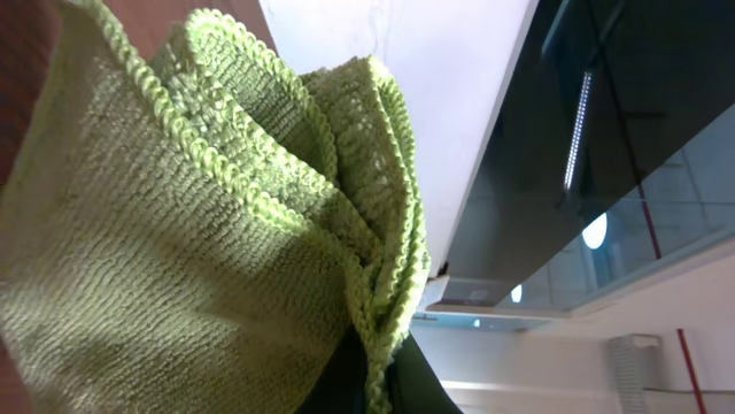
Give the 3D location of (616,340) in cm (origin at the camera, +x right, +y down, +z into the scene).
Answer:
(188.8, 102.4, 284.2)

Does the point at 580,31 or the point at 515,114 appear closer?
the point at 580,31

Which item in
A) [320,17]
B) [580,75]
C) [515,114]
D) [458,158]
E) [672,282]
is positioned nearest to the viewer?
[320,17]

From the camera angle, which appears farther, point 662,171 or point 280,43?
point 662,171

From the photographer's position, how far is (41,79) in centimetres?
19.7

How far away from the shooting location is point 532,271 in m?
1.797

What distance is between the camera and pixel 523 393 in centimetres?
291.5

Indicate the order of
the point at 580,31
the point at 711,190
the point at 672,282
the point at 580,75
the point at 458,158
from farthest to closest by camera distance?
the point at 672,282 → the point at 711,190 → the point at 458,158 → the point at 580,75 → the point at 580,31

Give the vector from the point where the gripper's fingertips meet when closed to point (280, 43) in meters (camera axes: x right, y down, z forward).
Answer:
(-0.133, -0.277, 0.454)

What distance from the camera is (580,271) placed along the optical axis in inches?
79.50

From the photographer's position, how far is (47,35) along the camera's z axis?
0.199 metres

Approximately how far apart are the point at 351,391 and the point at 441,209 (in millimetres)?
1108

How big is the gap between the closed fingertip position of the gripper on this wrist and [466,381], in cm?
334.2

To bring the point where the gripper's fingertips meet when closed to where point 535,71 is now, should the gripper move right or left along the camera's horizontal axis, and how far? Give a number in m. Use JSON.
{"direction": "right", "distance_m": 0.298}

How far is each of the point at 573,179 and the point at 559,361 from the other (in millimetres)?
2489

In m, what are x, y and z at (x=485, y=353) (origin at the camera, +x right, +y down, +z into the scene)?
(0.946, 1.205, 3.074)

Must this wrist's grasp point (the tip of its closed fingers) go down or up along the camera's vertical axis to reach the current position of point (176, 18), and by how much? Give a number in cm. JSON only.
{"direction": "up", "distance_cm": 19.1}

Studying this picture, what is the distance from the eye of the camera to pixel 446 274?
1.815m

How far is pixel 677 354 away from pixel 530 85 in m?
2.883

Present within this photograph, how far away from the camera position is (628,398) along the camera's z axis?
269.1cm

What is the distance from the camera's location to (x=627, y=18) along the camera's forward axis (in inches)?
23.49

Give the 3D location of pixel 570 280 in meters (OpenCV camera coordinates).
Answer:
(1.149, 0.416, 2.137)

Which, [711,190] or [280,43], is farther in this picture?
[711,190]

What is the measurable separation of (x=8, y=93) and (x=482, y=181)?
3.141 feet

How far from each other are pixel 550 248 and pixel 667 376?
2.012 meters

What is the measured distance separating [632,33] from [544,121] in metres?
0.218

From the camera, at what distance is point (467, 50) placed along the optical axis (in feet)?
1.941
